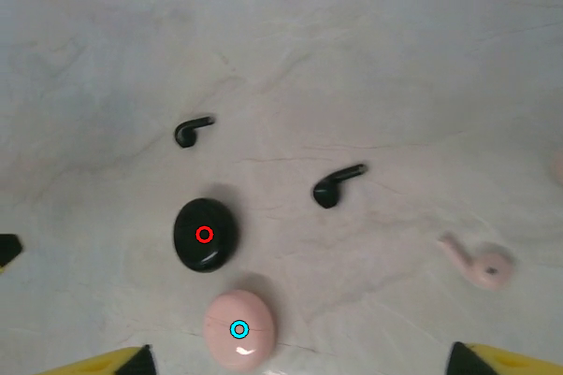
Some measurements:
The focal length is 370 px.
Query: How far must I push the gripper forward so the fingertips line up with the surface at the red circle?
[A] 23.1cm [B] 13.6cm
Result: [B]
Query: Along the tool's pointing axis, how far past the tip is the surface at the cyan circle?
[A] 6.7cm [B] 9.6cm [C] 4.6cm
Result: [B]
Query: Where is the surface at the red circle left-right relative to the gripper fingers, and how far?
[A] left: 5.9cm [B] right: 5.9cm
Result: [A]
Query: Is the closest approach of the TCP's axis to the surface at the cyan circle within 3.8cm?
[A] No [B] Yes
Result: [A]
